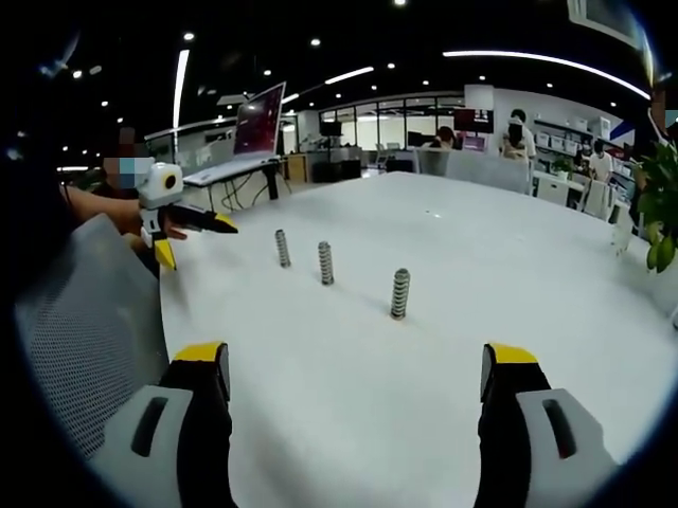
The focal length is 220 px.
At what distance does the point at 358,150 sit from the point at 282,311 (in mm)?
5644

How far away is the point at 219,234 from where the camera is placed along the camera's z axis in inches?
19.45

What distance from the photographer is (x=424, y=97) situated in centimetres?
431.4

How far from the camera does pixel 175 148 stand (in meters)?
3.742

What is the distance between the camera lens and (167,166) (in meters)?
0.260

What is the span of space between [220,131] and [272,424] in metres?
5.915

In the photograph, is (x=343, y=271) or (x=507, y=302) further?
(x=343, y=271)

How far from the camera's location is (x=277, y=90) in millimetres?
540

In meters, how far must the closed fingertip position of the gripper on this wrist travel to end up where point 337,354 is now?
0.076

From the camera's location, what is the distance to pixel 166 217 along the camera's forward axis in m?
0.295

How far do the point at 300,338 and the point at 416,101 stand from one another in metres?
5.933

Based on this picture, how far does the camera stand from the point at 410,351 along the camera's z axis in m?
0.188

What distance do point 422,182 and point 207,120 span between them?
18.548 ft

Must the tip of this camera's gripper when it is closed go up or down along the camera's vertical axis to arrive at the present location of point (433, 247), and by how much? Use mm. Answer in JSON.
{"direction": "up", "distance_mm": 68}

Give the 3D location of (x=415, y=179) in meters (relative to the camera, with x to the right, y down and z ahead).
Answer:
(0.320, -0.339, 1.002)

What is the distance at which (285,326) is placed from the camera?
22.7 cm

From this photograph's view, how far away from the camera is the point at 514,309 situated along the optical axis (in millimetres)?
212

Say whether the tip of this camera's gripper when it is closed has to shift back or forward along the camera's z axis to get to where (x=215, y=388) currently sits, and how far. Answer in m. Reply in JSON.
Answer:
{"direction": "back", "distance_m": 0.076}

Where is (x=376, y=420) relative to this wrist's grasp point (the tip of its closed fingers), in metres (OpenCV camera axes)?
(0.017, 0.063, 0.005)

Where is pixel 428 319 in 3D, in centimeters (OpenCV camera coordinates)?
(8.6, 7.3, 22.3)

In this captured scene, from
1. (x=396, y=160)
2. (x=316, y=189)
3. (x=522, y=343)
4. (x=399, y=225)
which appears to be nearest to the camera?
(x=522, y=343)

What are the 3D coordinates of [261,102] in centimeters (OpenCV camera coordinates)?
(-29.6, -50.6, 60.3)

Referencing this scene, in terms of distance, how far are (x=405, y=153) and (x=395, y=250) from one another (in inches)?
181.53

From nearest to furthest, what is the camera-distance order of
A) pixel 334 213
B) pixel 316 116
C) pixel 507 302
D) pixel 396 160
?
pixel 507 302, pixel 334 213, pixel 396 160, pixel 316 116

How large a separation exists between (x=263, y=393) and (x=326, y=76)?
545.7 centimetres

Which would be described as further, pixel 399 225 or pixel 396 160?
pixel 396 160

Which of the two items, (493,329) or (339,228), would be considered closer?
(493,329)
